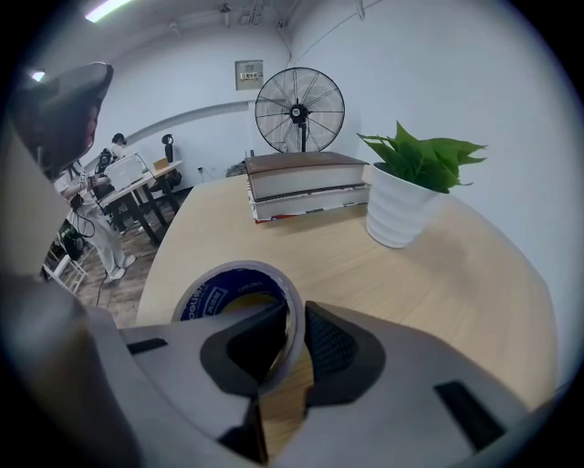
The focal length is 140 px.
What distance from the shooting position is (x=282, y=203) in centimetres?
21.7

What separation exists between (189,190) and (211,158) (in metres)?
0.752

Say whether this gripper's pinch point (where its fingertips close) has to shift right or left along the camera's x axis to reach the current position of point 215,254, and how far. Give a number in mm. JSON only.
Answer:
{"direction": "left", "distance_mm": 98}

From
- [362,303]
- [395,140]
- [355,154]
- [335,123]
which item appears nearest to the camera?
[362,303]

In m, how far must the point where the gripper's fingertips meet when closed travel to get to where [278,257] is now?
0.067

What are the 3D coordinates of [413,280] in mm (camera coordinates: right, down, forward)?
(144, 54, 130)

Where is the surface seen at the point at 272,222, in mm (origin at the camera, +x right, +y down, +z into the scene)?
(-35, -21, 223)

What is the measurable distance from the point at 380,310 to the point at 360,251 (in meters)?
0.079

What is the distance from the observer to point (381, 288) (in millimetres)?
128

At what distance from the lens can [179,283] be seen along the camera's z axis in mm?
134

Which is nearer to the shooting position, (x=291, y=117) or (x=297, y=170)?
(x=297, y=170)

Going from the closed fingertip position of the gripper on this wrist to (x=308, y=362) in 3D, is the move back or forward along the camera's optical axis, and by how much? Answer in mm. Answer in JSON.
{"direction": "back", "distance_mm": 24}

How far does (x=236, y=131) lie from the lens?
6.389ft

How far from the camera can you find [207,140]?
1871 millimetres

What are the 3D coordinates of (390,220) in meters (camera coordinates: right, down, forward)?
(0.120, -0.018, 0.151)

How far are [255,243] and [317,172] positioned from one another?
145 mm

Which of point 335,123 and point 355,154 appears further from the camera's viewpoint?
point 355,154

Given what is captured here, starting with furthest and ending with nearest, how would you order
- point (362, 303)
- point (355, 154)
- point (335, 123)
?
point (355, 154) → point (335, 123) → point (362, 303)

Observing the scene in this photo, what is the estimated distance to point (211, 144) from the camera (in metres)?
1.942

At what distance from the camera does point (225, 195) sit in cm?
31.9

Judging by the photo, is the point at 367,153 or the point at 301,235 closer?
the point at 301,235

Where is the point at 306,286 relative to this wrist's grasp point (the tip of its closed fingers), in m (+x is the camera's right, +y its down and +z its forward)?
(0.020, -0.001, 0.030)

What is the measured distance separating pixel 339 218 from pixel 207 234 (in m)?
0.223

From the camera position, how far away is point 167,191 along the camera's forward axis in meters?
1.135

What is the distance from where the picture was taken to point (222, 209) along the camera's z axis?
0.864ft

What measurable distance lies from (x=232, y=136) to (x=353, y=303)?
2814 mm

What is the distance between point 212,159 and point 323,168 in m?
2.743
